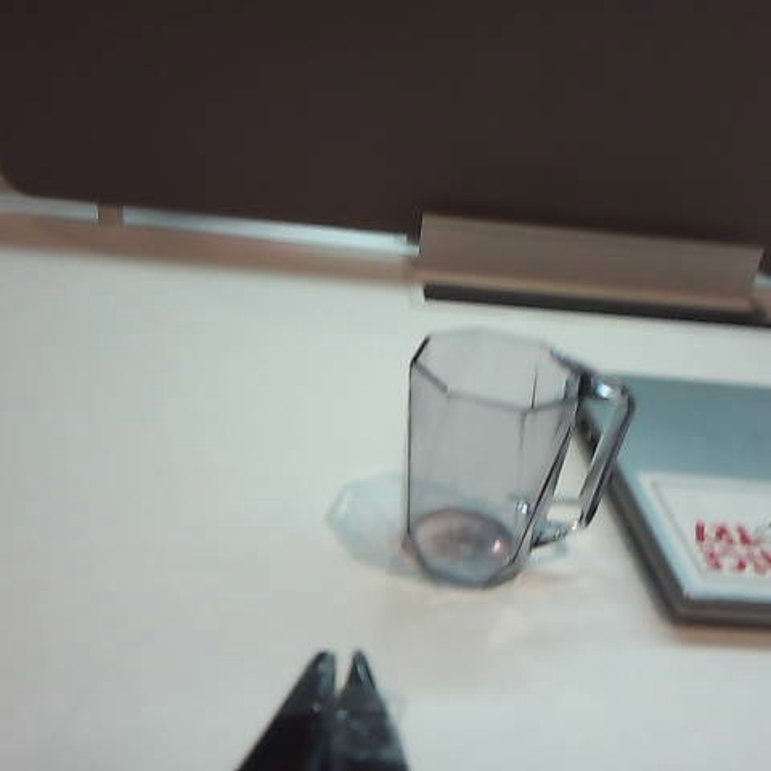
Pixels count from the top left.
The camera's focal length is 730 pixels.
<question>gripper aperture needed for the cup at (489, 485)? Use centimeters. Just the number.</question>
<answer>10.1</answer>
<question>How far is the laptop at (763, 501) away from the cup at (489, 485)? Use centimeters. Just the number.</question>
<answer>18.9</answer>
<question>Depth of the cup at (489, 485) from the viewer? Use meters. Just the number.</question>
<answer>0.320</answer>
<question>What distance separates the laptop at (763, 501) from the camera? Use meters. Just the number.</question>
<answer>0.411</answer>
